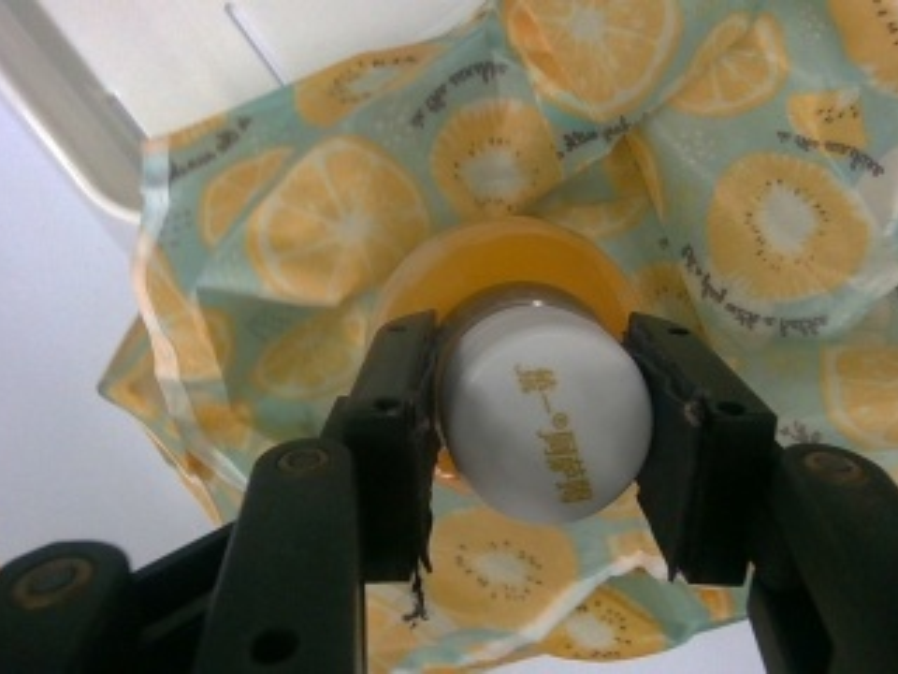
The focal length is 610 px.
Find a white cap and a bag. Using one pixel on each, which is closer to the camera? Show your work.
White cap: pixel (548, 414), depth ≈ 8.8 cm
Bag: pixel (775, 212), depth ≈ 18.3 cm
Comparison: 8.8 < 18.3
Closer: white cap
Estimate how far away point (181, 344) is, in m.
0.183
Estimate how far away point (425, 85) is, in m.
0.163
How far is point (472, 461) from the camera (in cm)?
9.0
